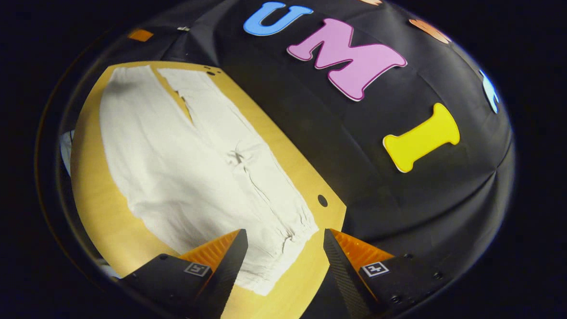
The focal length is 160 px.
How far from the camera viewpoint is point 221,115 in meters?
0.462

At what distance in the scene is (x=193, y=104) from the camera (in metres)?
0.402

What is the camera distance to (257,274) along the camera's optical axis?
0.208 meters

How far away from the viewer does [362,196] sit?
0.615 meters

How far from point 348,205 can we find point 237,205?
0.582 metres

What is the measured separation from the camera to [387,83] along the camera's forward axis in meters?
0.370

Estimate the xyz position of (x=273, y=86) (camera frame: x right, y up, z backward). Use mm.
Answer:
(-44, 368, -609)

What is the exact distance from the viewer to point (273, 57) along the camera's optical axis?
531 millimetres

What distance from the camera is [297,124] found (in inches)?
25.33

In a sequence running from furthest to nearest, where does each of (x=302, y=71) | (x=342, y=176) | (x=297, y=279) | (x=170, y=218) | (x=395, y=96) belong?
(x=342, y=176) > (x=302, y=71) > (x=395, y=96) > (x=297, y=279) > (x=170, y=218)

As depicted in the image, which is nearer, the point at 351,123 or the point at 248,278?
the point at 248,278

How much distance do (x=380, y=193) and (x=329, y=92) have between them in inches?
20.44

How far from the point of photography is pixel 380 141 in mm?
480

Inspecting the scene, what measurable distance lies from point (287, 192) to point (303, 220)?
104 millimetres

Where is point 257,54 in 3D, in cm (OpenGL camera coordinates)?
(-12.4, 56.3, -55.2)

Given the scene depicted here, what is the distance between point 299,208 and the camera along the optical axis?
0.417 m

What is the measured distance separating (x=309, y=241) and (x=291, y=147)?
0.448 meters

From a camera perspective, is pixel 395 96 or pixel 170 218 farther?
pixel 395 96

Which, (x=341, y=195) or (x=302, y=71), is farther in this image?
(x=341, y=195)

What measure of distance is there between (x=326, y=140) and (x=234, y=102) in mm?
430

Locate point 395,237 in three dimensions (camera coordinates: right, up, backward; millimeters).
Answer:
(576, -444, -532)

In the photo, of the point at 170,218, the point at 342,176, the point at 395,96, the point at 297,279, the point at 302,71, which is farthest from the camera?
the point at 342,176

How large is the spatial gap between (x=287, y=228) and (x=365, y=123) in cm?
46.8
